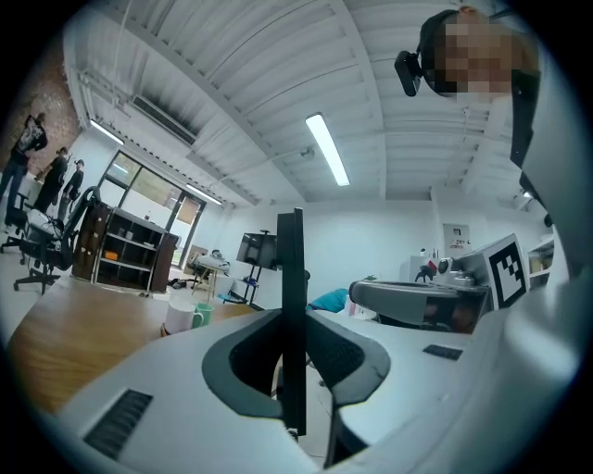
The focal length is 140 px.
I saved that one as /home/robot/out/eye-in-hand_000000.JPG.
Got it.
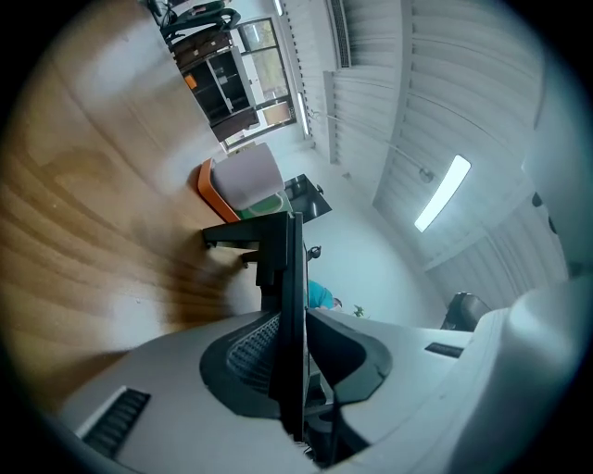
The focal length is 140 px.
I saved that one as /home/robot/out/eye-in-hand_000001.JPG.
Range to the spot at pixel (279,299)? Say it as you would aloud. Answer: eleven centimetres
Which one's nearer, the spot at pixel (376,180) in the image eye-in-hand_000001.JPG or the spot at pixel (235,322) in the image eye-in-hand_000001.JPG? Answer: the spot at pixel (235,322) in the image eye-in-hand_000001.JPG
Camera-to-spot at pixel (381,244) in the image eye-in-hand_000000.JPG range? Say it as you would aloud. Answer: two hundred forty-nine centimetres
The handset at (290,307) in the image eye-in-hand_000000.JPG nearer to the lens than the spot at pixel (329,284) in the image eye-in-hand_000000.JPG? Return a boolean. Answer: true
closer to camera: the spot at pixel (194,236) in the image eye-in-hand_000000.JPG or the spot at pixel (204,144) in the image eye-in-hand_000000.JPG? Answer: the spot at pixel (204,144) in the image eye-in-hand_000000.JPG
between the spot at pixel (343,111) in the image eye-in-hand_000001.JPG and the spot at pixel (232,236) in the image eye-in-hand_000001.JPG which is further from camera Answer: the spot at pixel (343,111) in the image eye-in-hand_000001.JPG
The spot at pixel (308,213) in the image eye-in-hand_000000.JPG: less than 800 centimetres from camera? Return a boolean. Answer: true
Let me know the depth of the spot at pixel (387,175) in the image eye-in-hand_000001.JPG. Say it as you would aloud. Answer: two hundred thirty centimetres
